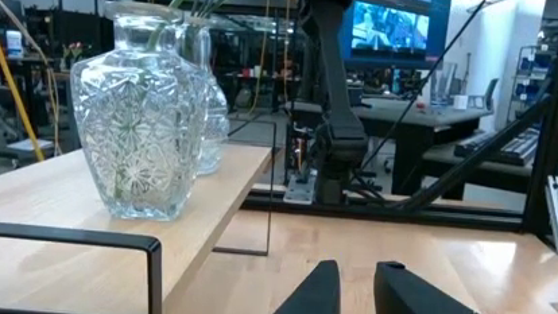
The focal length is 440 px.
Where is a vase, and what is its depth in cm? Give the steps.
Position in the image: (138, 86)
Opposite edges: (133, 217), (141, 3)
Span in the image = sqrt((141 - 133)^2 + (217 - 3)^2) = 214 px
Real span ≈ 12.9 cm
Depth = focal length * real span / span in the image = 440 * 12.9 / 214 = 26.5 cm
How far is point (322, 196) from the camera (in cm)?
78.5
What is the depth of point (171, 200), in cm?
27.3
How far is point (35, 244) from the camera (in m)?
0.23
